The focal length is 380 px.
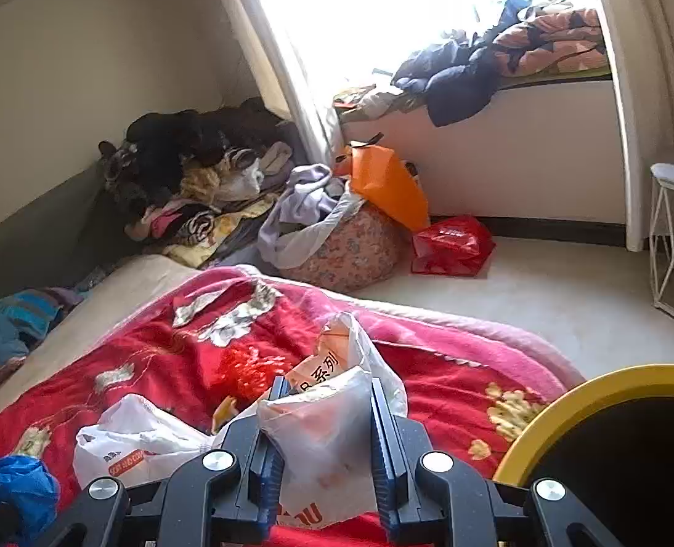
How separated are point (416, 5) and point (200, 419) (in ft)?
7.925

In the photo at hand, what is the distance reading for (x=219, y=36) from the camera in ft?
7.304

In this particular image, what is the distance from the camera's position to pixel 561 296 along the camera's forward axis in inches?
44.41

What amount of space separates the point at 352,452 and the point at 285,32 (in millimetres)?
2058

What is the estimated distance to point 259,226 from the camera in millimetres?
1828

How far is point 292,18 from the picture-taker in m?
1.670

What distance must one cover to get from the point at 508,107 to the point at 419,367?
1305 millimetres

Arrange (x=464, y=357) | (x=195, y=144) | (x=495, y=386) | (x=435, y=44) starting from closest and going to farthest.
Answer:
(x=495, y=386)
(x=464, y=357)
(x=435, y=44)
(x=195, y=144)

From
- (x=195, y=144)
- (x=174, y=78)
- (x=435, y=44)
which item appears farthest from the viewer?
(x=174, y=78)

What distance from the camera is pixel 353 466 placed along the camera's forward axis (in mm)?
93

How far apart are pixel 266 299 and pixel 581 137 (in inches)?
49.57

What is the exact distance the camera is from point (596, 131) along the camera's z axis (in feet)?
3.461

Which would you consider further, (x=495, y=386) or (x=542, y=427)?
(x=495, y=386)

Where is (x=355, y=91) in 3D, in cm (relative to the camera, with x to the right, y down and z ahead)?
(10.2, -99.1, 189.1)

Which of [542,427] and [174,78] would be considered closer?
[542,427]

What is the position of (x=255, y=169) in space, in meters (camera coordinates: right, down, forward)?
(-0.404, -0.527, 1.826)

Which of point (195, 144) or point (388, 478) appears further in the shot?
point (195, 144)

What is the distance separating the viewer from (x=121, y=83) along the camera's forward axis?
2088 mm

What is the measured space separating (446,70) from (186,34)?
84.56 inches

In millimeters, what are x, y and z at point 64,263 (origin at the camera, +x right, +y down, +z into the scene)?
(-1576, -86, 1778)

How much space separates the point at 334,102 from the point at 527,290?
1399mm

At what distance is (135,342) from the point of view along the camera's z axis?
0.694 m

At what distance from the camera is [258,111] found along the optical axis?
1.977 metres
